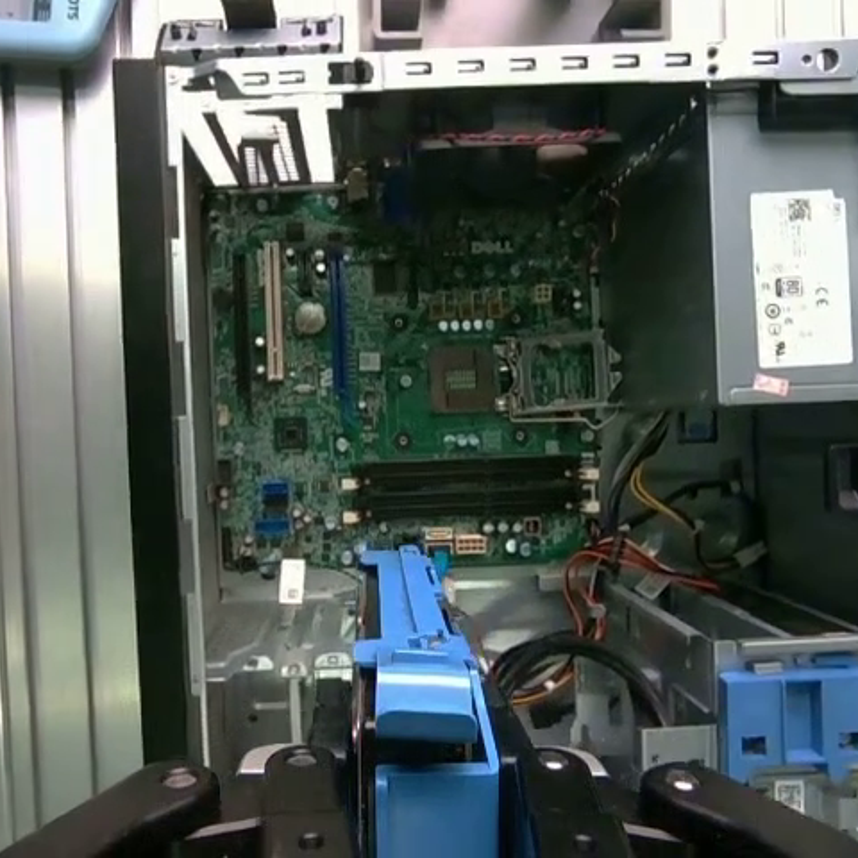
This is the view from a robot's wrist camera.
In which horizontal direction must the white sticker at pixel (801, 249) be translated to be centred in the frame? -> Left.
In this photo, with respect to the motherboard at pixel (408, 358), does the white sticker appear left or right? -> Right.
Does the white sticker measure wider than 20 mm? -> Yes.
